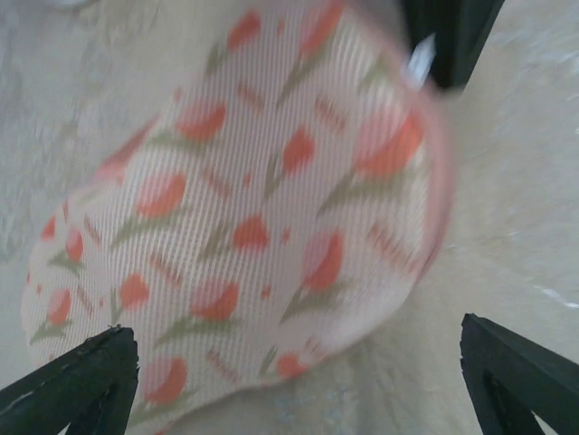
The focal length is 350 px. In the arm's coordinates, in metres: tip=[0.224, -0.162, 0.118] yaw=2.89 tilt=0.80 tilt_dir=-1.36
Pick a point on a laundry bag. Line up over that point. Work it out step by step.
Laundry bag: pixel (268, 219)
Spot straight below the gripper: (347, 332)
Gap right in the picture ≈ -0.039 m
Gap up in the picture ≈ 0.051 m
Picture right, in the arm's axes = (cos(yaw), sin(yaw)) = (cos(2.89), sin(2.89)) = (-0.969, 0.249)
Picture up, in the arm's axes = (-sin(yaw), cos(yaw)) = (-0.249, -0.969)
Move = gap right × picture right + gap up × picture up = -0.039 × (-0.969, 0.249) + 0.051 × (-0.249, -0.969) = (0.025, -0.059) m
Goal = tip + move = (0.224, -0.162) + (0.025, -0.059) = (0.249, -0.221) m
Length of the move = √(0.025² + (-0.059)²) = 0.064 m
Lined up to begin with (within 0.02 m)? 0.064 ≥ 0.02, so no
